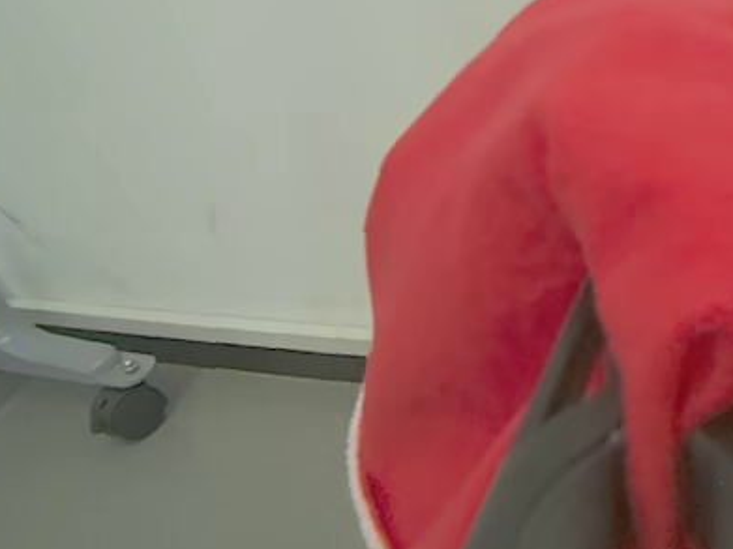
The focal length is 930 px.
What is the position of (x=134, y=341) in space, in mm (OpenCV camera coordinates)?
(-242, 72, 1133)

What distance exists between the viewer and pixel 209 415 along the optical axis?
1049 mm

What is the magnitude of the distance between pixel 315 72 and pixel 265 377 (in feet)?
1.352

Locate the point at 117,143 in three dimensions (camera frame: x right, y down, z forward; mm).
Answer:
(-219, -123, 956)

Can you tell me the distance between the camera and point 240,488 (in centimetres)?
93.6

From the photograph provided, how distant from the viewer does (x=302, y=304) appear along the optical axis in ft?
3.150

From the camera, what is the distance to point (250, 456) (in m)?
0.972

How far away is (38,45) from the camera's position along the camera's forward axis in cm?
93.0

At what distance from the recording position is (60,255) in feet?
3.701

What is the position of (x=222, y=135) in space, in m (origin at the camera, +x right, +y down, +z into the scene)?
(-0.119, -0.122, 0.870)

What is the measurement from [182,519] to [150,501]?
0.050 metres

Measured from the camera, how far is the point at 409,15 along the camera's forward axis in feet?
2.230

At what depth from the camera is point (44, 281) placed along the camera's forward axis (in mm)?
1182

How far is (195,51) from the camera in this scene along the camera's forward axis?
82.4 centimetres
